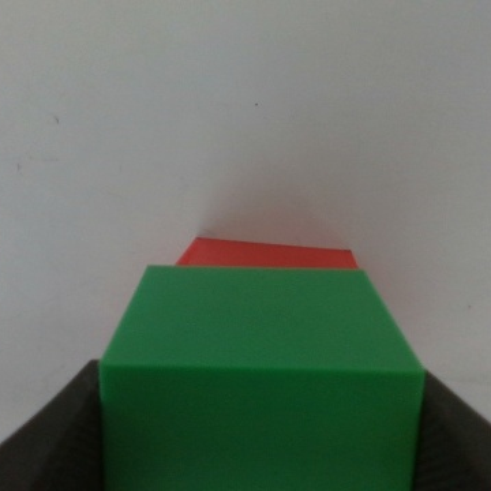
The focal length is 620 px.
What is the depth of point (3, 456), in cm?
8.2
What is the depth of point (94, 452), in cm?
9.8
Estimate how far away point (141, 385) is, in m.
0.103
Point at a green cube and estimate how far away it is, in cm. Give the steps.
Location: (261, 368)
Endpoints: (100, 378), (423, 378)
Span in the image = 423 - 100 = 323 px
Actual span ≈ 5.5 cm
Distance = focal length × actual span / span in the image = 620 × 5.5 / 323 = 10.6 cm
